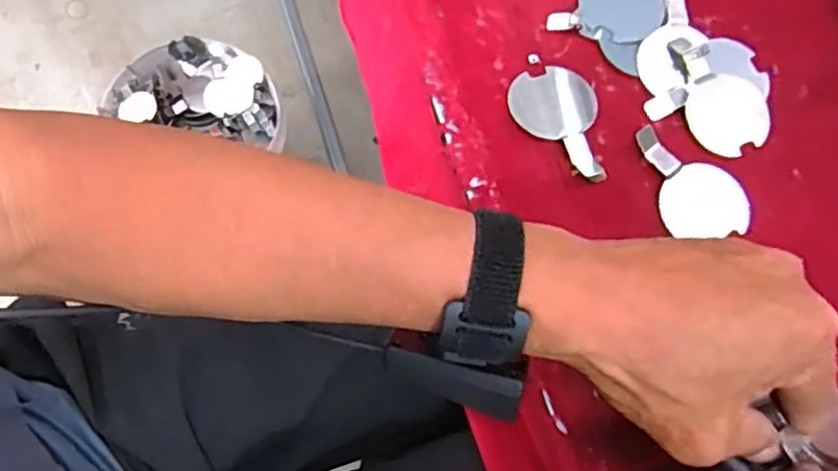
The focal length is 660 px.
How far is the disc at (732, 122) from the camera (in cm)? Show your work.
Edge pixels: (684, 116), (770, 116)
Physical size ~ 5.4 cm
Size in pixels = 770 - 684 = 86 px
Distance from the camera = focal length * physical size / size in pixels = 660 * 5.4 / 86 = 41.4 cm
